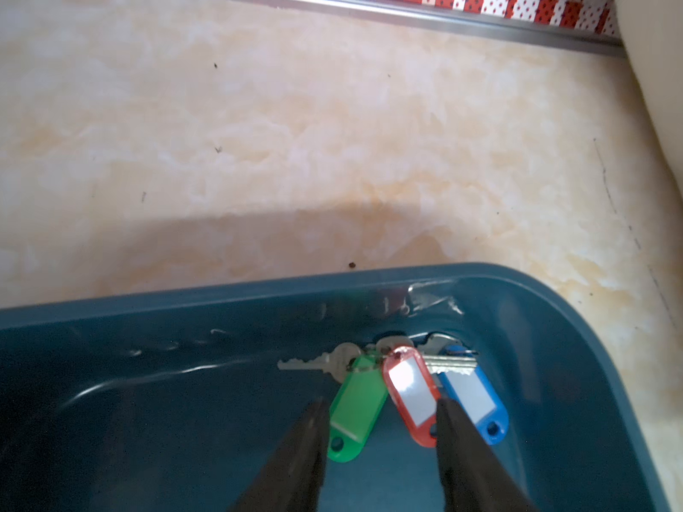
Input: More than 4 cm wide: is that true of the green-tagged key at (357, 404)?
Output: No
